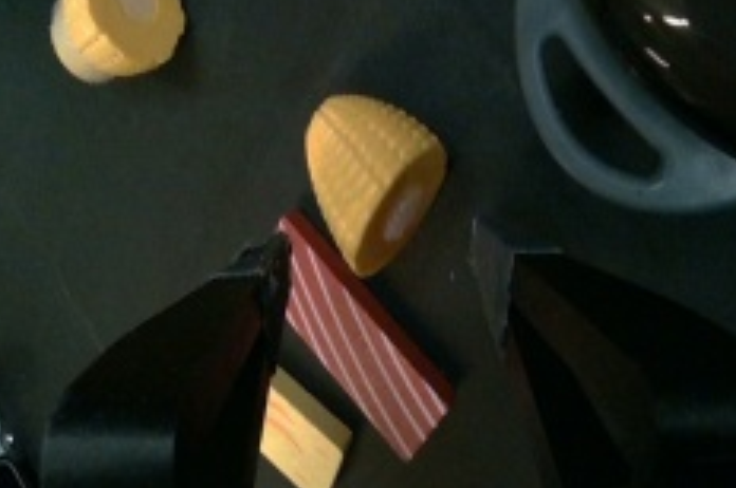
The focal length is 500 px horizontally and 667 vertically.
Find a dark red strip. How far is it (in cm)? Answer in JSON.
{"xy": [372, 337], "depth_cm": 17.4}
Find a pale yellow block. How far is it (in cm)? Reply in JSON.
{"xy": [306, 438], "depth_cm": 19.4}
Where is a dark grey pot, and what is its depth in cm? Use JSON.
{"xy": [664, 7], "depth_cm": 8.6}
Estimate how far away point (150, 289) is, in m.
0.23
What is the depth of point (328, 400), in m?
0.20
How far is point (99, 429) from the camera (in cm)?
7.1
